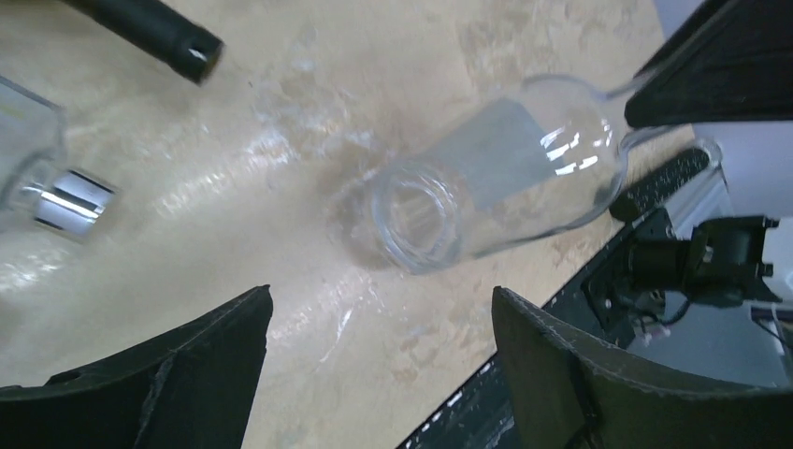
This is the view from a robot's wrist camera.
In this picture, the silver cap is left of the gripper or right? left
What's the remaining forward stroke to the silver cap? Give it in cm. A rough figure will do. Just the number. 5
